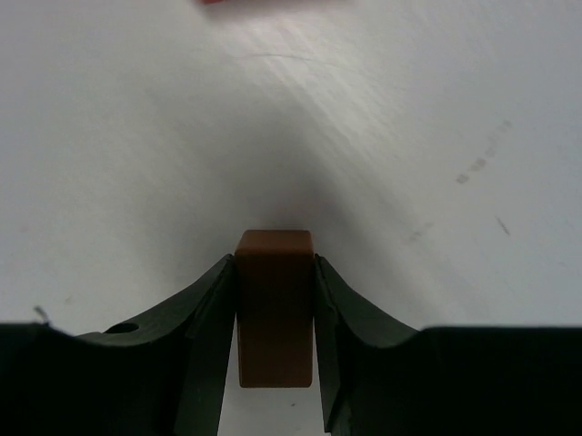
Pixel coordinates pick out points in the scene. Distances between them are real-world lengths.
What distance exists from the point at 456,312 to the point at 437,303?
0.011 m

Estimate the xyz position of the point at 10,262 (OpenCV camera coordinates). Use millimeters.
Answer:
(-135, 19, 169)

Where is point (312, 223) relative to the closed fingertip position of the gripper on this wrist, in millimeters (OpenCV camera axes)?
(16, -16, 15)

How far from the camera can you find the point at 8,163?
15.5 cm

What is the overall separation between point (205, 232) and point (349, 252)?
6.8cm

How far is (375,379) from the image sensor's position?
5.2 centimetres

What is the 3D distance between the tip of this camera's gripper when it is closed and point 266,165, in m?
0.043

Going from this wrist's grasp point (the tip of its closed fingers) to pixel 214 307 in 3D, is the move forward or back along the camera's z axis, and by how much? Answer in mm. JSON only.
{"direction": "back", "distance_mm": 52}

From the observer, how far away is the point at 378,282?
0.569 feet

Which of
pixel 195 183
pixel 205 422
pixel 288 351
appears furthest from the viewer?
pixel 195 183

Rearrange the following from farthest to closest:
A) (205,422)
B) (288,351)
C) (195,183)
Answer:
(195,183), (288,351), (205,422)

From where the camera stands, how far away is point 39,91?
14.7cm

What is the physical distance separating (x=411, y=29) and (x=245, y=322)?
0.436 ft

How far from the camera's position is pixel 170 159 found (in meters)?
0.155

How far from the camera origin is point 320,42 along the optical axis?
143 mm

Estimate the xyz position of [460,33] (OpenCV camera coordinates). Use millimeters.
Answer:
(68, -77, 142)

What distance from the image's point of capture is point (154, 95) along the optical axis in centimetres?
14.8

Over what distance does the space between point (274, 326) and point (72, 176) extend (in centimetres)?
11.1

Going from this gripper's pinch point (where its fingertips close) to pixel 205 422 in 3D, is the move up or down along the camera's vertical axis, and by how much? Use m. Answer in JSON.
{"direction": "down", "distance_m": 0.035}

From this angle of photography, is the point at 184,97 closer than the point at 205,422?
No

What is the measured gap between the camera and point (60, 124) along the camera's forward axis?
151mm

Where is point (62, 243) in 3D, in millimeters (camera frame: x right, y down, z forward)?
(-108, 10, 166)

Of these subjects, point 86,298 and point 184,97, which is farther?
point 86,298

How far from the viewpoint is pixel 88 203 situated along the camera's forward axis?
0.161m

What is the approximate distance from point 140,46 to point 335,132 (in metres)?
0.087

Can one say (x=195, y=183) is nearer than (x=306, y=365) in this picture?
No
